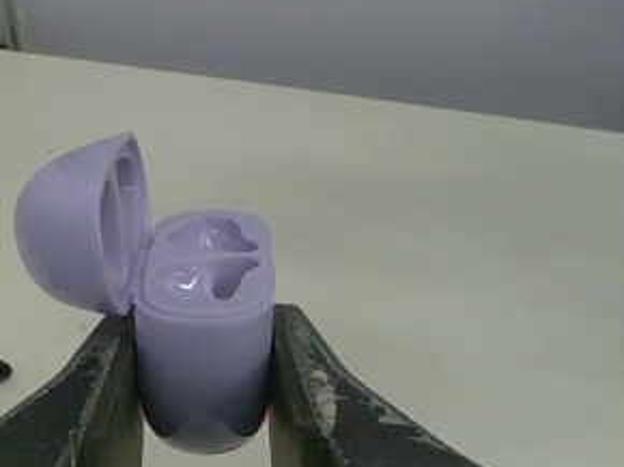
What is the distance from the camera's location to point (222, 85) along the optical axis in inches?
30.88

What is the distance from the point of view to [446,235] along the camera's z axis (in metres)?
0.58

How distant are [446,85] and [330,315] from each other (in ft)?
1.24

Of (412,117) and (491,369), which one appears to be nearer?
(491,369)

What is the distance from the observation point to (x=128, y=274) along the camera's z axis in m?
0.12

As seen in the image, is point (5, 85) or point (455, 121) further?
point (5, 85)

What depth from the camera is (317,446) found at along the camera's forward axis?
88mm

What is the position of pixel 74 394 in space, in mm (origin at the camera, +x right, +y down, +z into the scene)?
(-29, 20, 100)

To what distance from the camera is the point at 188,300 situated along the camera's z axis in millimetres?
116

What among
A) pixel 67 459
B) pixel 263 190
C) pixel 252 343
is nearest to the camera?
pixel 67 459

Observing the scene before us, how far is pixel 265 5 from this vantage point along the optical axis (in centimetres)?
82.2

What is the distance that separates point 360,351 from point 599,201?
24.0cm

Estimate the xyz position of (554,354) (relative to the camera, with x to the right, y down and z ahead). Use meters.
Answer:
(0.133, 0.067, 0.485)

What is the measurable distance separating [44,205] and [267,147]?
0.57 meters

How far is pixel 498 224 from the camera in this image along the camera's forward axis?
591mm

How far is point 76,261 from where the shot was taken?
11.4 centimetres

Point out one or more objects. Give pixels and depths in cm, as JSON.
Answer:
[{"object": "lavender charging case", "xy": [207, 313], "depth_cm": 11.3}]

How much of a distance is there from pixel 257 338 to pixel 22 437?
0.04m
